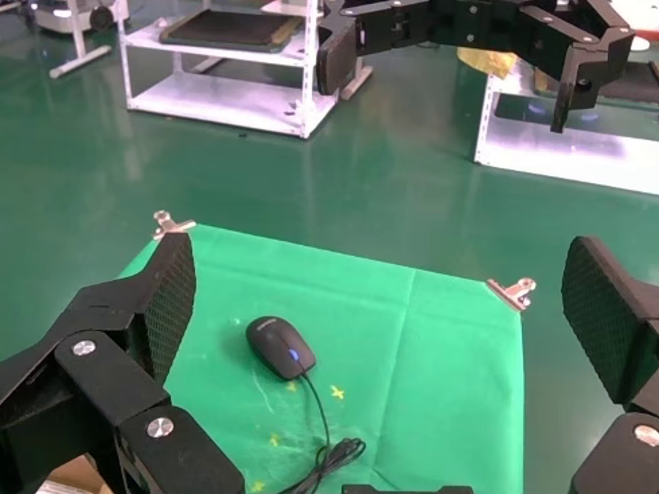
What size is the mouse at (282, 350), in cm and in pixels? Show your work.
True size ≈ 9.0 cm
Edges: (258, 318), (300, 374)
Size in pixels = √((300 - 258)² + (374 - 318)²) = 70 px
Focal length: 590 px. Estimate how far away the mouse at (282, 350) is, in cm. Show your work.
Depth = focal length · true size / size in pixels = 590 · 9.0 / 70 = 75.9 cm
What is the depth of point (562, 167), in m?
2.720
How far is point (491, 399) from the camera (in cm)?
71.1
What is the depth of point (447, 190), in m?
2.558
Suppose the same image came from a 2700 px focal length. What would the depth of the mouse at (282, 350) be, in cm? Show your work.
Depth = focal length · true size / size in pixels = 2700 · 9.0 / 70 = 347.1 cm
